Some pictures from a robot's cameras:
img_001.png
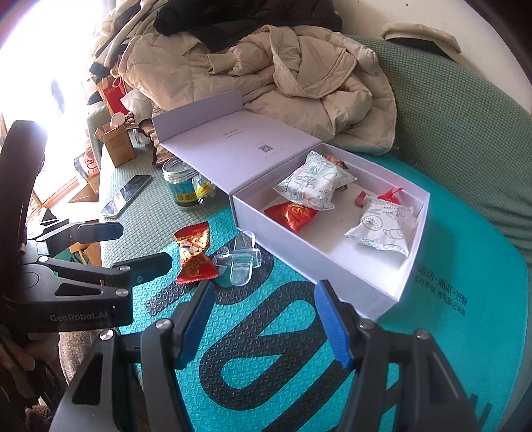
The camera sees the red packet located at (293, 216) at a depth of 26.8 cm.
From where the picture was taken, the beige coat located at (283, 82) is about 36.9 cm away.
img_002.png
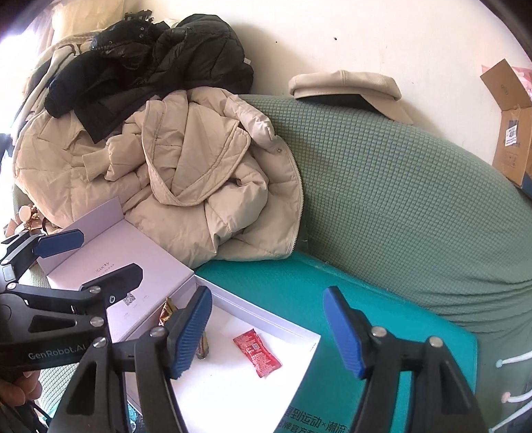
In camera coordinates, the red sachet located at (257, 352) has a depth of 26.4 cm.
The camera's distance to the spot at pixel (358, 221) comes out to 38.8 cm.
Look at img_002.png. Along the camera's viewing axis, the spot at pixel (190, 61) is 41.2 cm out.
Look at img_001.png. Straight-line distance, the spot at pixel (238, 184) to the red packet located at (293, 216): 8.2 cm.
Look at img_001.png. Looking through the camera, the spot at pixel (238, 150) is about 31.1 cm away.
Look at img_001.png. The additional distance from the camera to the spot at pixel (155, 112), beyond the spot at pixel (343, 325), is 39.2 cm.
